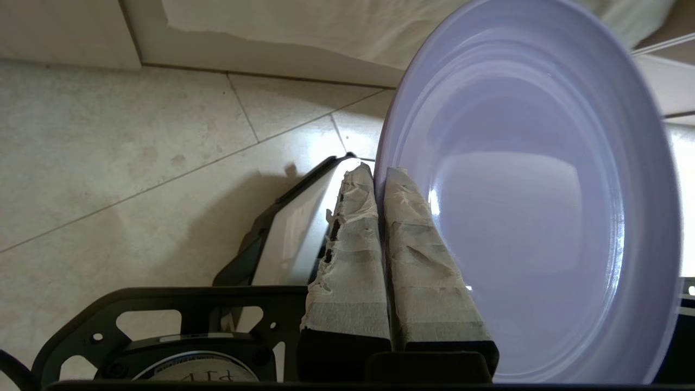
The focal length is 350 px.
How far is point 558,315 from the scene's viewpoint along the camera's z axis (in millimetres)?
183

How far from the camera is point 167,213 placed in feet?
2.240

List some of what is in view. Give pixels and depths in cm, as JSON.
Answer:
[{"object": "tiled floor", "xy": [108, 163], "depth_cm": 63.8}]

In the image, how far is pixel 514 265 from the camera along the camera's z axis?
0.584ft

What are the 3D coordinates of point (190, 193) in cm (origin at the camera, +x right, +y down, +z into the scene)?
(-31.1, -1.3, 69.8)

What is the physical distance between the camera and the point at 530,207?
0.182m

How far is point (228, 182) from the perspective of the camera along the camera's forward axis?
728 millimetres

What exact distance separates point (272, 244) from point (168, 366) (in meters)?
0.345

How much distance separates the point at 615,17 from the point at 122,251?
0.912m

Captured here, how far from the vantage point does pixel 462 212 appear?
0.557ft

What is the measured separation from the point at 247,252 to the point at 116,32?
0.347m

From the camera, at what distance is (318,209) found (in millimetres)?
568

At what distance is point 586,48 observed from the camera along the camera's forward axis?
6.76 inches

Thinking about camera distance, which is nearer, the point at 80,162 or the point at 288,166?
the point at 80,162

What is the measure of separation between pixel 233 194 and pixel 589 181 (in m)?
0.655

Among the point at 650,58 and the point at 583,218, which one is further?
the point at 650,58

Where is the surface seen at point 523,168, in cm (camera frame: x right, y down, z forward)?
(9.0, -1.7, 18.1)

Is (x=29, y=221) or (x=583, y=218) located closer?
(x=583, y=218)
